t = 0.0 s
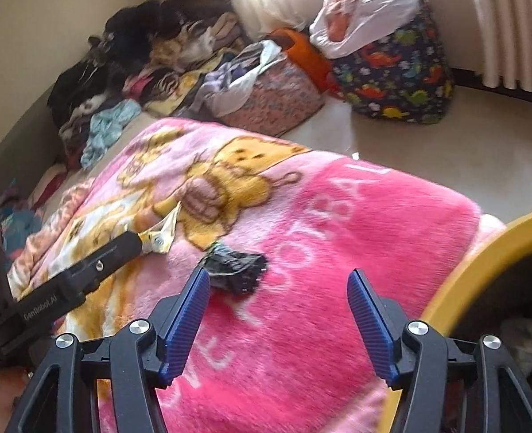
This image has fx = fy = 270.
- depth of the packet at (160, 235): 12.1 inches
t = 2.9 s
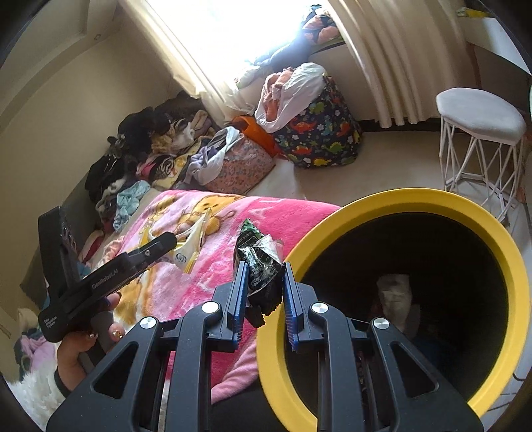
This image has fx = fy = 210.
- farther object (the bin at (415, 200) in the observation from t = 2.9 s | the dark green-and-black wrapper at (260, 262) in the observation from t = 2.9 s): the bin
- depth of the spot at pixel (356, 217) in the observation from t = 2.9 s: 8.5 inches
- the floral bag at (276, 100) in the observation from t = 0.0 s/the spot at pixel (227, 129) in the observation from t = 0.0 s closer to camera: the spot at pixel (227, 129) in the observation from t = 0.0 s
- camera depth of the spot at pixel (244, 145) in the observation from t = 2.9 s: 56.6 inches
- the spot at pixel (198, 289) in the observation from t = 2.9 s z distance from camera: 12.0 inches
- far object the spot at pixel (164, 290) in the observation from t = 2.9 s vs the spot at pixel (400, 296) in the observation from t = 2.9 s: the spot at pixel (164, 290) in the observation from t = 2.9 s
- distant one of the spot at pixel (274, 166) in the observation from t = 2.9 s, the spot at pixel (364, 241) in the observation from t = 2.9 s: the spot at pixel (274, 166) in the observation from t = 2.9 s
